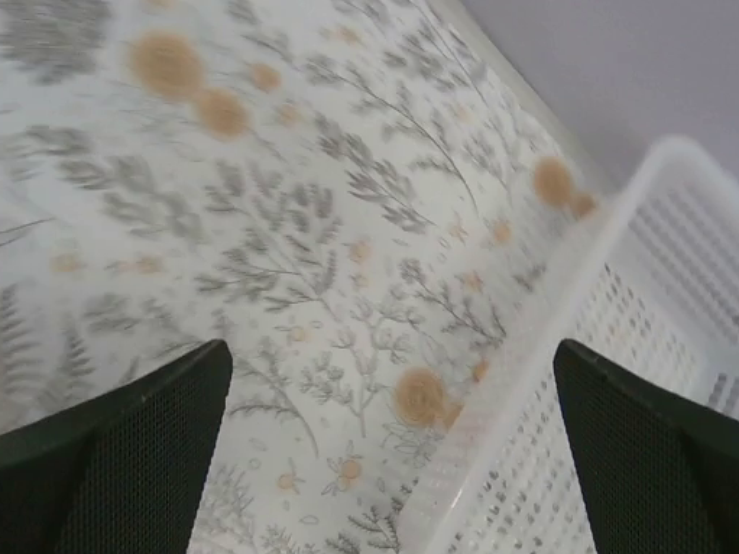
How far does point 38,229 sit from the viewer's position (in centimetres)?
31.3

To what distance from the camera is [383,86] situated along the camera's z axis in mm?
403

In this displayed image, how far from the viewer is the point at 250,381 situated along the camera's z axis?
34.8 cm

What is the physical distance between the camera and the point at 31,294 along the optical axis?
0.309m

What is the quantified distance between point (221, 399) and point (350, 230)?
0.251 meters

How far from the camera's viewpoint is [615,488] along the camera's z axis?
106mm

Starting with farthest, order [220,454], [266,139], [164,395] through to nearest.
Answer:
[266,139], [220,454], [164,395]

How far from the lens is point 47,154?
0.318 meters

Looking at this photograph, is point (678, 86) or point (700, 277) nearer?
point (678, 86)

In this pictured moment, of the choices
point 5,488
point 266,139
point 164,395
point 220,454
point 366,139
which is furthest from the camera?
point 366,139

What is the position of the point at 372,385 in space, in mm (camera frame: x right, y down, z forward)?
(2, 72, 378)

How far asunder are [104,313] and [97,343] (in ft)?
0.056

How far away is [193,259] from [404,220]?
0.472ft

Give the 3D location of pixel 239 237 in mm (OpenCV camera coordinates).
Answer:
(-80, -24, 354)

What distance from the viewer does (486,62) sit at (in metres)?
0.440

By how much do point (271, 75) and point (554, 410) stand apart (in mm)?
318

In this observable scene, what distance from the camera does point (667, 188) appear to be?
37.9 cm

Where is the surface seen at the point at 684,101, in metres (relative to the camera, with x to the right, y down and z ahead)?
(0.224, -0.125, 0.391)

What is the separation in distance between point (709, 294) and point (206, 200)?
1.256ft

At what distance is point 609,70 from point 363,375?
28.6 cm

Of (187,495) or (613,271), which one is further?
(613,271)

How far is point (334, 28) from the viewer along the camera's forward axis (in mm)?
392

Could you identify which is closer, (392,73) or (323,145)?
(323,145)
